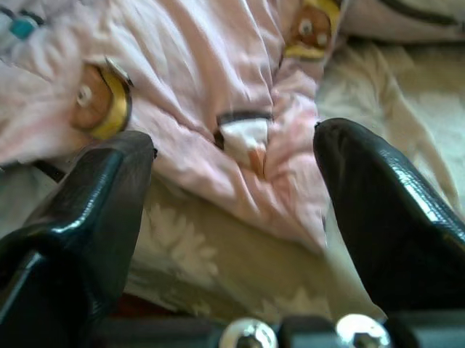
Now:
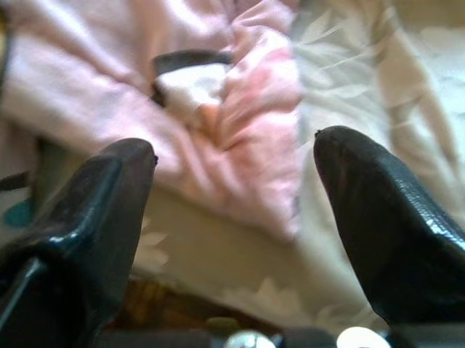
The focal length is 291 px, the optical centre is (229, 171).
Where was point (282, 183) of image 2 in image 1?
[314, 205]
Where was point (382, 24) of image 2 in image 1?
[388, 91]
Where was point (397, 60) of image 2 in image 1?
[400, 117]
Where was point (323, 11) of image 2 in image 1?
[340, 82]
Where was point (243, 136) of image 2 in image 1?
[282, 171]
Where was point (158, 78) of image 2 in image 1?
[220, 128]
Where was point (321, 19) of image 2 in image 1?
[339, 88]
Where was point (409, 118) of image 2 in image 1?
[414, 162]
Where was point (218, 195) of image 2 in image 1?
[263, 215]
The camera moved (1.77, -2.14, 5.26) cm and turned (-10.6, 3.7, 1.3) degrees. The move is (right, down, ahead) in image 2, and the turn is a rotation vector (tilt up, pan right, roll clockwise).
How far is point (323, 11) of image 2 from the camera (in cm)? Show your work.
Same point in image 1: (340, 82)
Lens distortion: small
With the camera's turn undone = (340, 82) rotated by (10.6, -3.7, -1.3) degrees = (324, 19)
Shift in y = 19 − 11 = 8 px, too small to triangulate
Estimated depth ≈ 23.2 cm
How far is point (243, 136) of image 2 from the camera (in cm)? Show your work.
Same point in image 1: (282, 171)
Lens distortion: small
With the camera's turn undone = (282, 171) rotated by (10.6, -3.7, -1.3) degrees = (263, 116)
Shift in x = 263 − 243 = 20 px
Pixels from centre = 263 − 229 = 34 px
Depth = (focal length × move right − pixels from centre × move ahead) / shift = (291 × 1.77 − 34 × 5.26) / 20 = (515.07 − 178.84) / 20 = 336.23 / 20 = 16.8 cm
